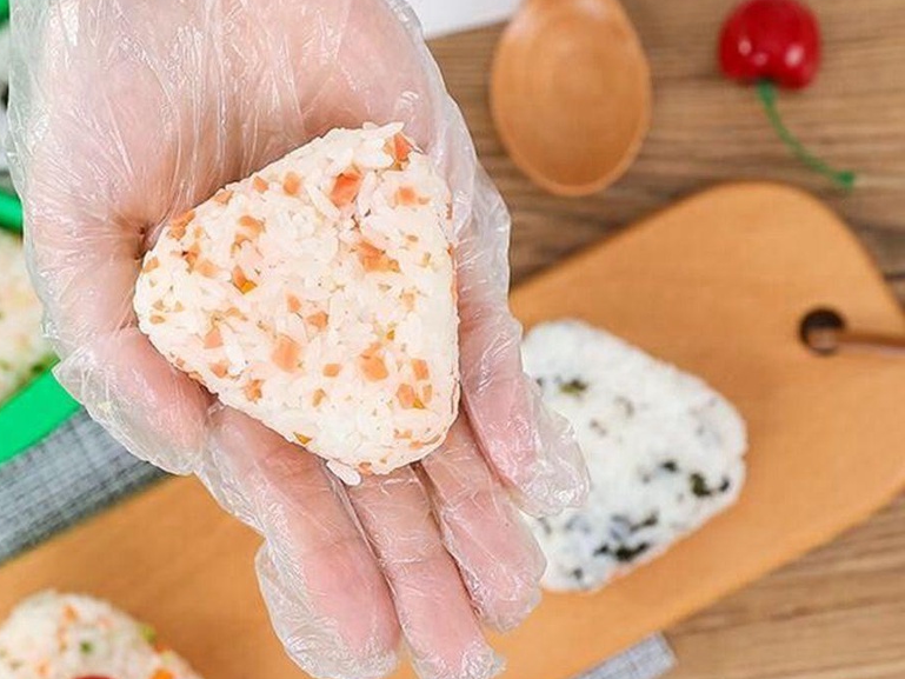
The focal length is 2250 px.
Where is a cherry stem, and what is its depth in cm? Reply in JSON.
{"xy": [797, 144], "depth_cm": 59.9}
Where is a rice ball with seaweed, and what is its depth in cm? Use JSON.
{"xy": [632, 452], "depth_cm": 57.2}
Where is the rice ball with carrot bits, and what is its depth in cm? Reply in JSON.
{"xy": [320, 299], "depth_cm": 46.2}
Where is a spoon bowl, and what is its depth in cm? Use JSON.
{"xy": [570, 91], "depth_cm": 59.0}
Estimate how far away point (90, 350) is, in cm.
49.1
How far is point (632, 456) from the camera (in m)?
0.572
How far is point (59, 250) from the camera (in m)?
0.494
